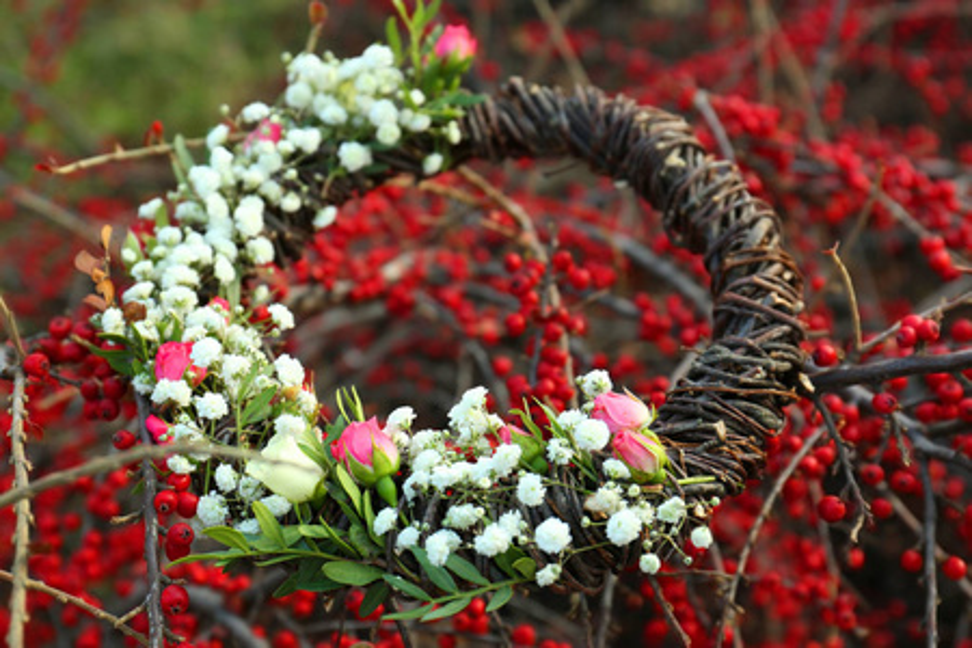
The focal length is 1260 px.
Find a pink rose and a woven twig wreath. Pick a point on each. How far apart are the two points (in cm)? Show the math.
Pink rose: pixel (366, 452), depth ≈ 41.7 cm
Woven twig wreath: pixel (359, 461), depth ≈ 41.6 cm
Offset across the image ≈ 0.4 cm
Depth offset = 41.7 − 41.6 = 0.1 cm
Total distance = √(offset across the image² + depth offset²) = √(0.4² + 0.1²) = 0.4 cm
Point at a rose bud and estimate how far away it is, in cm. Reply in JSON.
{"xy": [290, 471], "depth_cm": 40.7}
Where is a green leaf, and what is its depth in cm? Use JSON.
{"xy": [351, 573], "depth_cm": 40.6}
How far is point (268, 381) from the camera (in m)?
0.446
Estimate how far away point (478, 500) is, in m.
0.414
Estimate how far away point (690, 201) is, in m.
0.503
